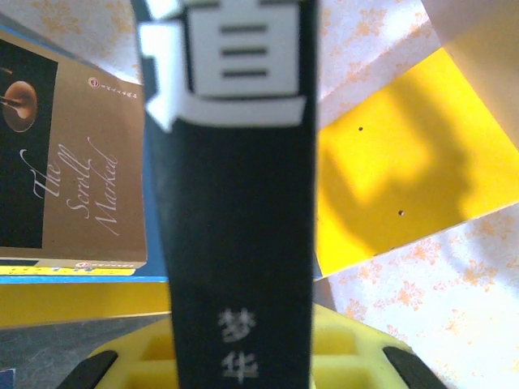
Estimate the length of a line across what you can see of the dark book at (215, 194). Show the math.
Physical span ≈ 2.2 cm
Edges: (156, 194), (314, 194)
Span in pixels = 314 - 156 = 158 px
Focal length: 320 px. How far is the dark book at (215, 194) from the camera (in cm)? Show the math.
Depth = focal length * physical span / span in pixels = 320 * 2.2 / 158 = 4.5 cm
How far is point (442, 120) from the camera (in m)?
0.359
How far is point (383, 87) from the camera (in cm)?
40.9
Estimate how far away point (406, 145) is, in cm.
38.3
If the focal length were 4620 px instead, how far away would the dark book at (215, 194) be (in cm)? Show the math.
Depth = focal length * physical span / span in pixels = 4620 * 2.2 / 158 = 64.3 cm
